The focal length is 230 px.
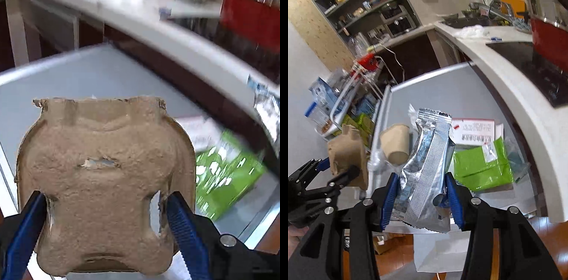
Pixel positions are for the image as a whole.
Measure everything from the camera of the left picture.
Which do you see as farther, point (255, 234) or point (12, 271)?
point (255, 234)

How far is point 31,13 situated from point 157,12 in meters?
0.791

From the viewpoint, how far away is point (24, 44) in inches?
46.78

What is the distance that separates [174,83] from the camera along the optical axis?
46.4 cm

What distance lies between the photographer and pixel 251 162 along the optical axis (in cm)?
30.5

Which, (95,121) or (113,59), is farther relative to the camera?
(113,59)

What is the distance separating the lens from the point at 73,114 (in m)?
0.118

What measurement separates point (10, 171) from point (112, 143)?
244 mm

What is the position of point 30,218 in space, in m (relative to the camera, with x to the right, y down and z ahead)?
(-0.045, 0.033, 0.083)

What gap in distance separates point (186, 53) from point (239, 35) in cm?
16.4

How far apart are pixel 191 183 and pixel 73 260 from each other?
7.5 cm

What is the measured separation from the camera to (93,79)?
455 millimetres

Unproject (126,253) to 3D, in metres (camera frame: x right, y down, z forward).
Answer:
(-0.005, 0.052, 0.094)

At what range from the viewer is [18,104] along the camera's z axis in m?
0.374

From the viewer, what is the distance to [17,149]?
1.002 ft

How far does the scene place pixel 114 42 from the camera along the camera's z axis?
0.552 metres

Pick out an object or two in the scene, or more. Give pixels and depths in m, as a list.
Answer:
- grey bench (71, 74): 0.458 m
- brown pulp carton (104, 181): 0.099 m

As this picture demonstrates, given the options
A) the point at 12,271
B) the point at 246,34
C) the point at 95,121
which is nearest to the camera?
the point at 12,271
